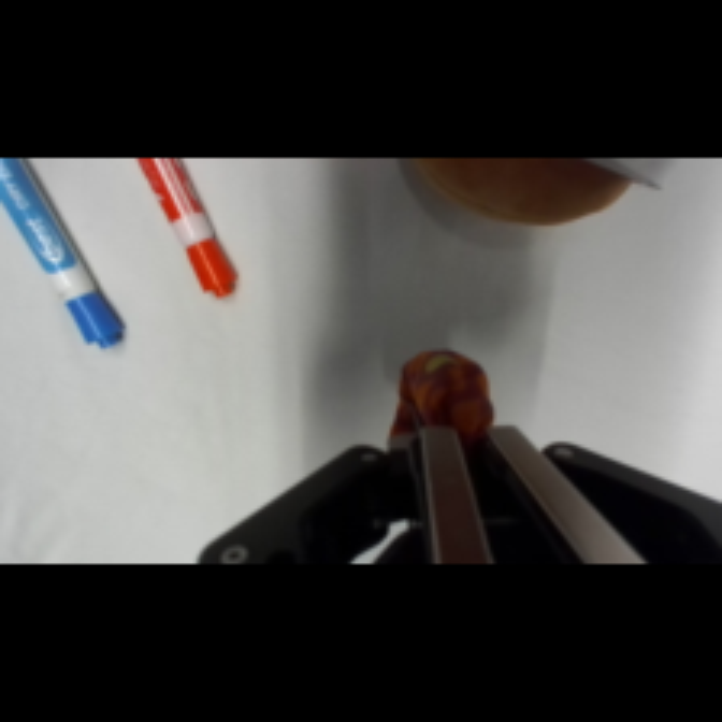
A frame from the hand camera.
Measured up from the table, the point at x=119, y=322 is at 0.0 cm.
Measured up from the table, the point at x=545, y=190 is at 6.0 cm.
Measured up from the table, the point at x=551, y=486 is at 13.8 cm.
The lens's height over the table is 21.4 cm.
